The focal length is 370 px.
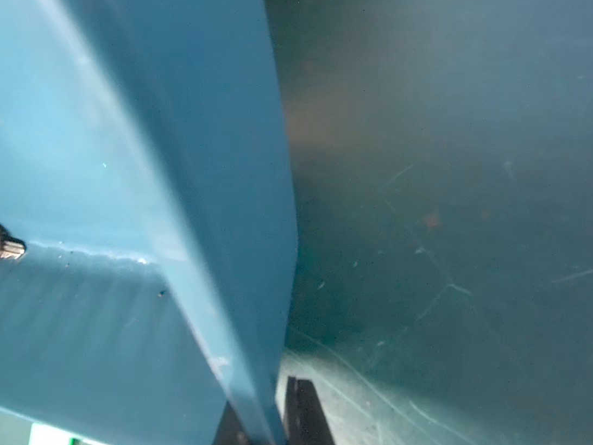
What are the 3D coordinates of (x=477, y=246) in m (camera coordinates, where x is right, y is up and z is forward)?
(0.063, -0.008, 0.139)

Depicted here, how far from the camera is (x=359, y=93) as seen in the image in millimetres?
153

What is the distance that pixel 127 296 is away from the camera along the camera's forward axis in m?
0.153

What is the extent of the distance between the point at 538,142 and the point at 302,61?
0.093 m

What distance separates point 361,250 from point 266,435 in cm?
8.3

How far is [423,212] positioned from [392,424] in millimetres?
71

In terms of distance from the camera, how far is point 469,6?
15.1 cm

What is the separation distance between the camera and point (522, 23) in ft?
0.482

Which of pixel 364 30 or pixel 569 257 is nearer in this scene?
pixel 569 257

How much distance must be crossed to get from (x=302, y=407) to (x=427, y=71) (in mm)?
125

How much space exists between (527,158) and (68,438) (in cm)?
21.3

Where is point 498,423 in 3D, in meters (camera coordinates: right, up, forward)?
(0.065, -0.061, 0.132)

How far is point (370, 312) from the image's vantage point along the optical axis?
0.141 m

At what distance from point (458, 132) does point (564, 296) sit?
0.205ft

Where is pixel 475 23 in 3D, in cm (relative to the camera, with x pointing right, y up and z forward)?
(6.9, 7.3, 15.0)

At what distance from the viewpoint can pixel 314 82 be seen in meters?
0.156

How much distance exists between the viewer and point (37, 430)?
0.155 meters

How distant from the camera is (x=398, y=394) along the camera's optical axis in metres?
0.137

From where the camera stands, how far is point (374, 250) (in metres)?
0.144
